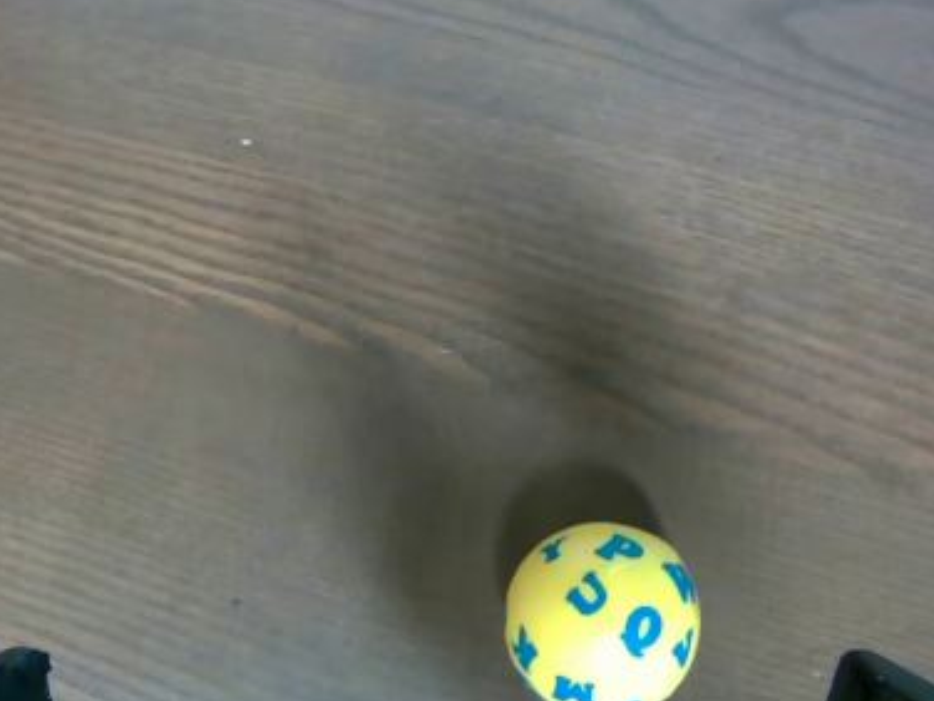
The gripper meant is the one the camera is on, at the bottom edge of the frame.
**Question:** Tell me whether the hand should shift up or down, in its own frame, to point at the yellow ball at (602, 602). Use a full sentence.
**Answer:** In the gripper frame, the vertical direction toward the yellow ball at (602, 602) is down.

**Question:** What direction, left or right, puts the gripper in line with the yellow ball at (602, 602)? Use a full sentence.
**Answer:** To line up with the yellow ball at (602, 602), the gripper must shift right.

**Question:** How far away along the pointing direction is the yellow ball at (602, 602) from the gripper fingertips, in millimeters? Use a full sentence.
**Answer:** Projected onto the approach axis, the distance from the fingertips to the yellow ball at (602, 602) comes to 127mm.

